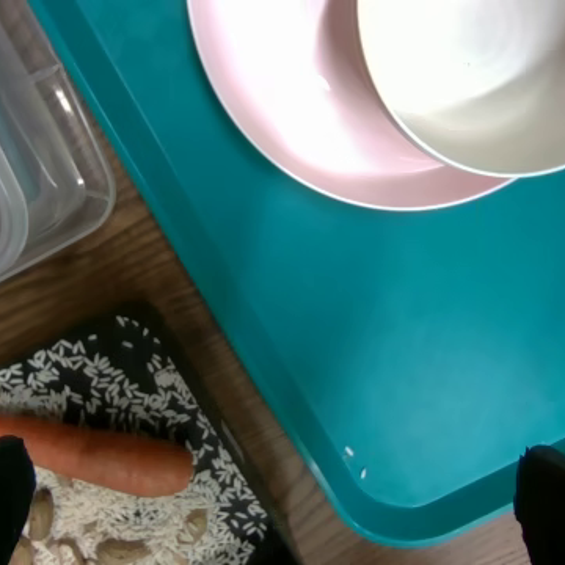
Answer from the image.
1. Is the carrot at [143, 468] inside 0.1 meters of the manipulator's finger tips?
No.
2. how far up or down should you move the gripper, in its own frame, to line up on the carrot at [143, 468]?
Down 0.116 meters.
